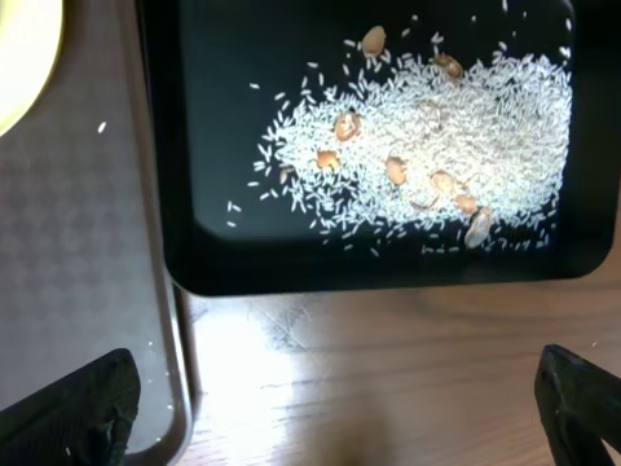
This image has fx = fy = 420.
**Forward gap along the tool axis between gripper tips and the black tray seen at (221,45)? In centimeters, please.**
20.1 cm

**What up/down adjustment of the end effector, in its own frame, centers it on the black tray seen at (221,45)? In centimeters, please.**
up: 6.8 cm

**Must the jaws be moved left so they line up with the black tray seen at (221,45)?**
yes

